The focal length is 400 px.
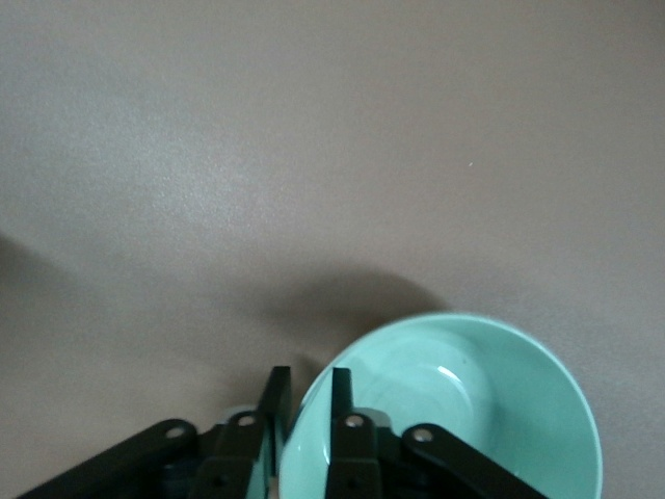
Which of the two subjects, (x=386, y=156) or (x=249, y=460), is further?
(x=386, y=156)

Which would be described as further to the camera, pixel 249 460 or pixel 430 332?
pixel 430 332

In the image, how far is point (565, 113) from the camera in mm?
195

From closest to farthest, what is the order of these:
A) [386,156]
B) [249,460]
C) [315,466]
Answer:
[249,460]
[315,466]
[386,156]

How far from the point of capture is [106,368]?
18.2 cm

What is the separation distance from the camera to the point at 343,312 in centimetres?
18.9

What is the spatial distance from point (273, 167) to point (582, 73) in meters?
0.157

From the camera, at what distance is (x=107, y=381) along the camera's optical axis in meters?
0.182

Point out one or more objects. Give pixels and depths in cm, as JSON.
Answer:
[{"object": "pale mint-green bowl", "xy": [457, 417], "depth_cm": 18.0}]

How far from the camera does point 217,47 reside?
0.600 ft

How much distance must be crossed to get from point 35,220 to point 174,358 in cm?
8.7

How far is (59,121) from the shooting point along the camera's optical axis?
0.178 m

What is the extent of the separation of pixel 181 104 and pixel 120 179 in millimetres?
44

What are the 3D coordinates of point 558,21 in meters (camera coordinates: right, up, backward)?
(0.108, 0.113, -0.194)

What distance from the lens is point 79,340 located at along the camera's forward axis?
180mm

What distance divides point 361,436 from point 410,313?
0.088 metres

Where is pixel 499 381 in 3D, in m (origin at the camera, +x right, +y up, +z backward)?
(0.070, -0.054, -0.171)

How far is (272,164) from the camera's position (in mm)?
186
